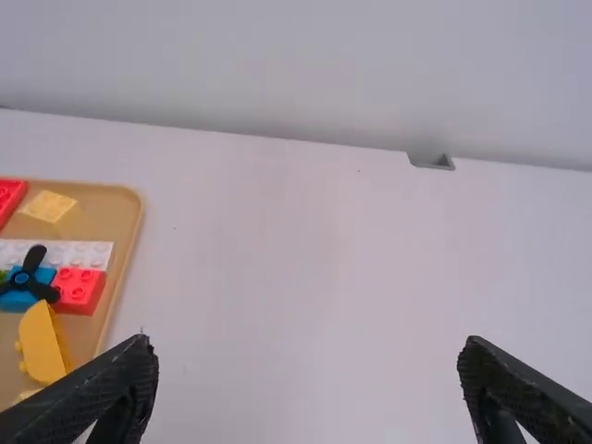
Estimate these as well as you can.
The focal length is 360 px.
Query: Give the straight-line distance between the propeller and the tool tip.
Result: 294 millimeters
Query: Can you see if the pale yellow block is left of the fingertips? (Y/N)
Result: Y
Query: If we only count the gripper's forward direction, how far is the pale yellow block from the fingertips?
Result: 240 millimeters
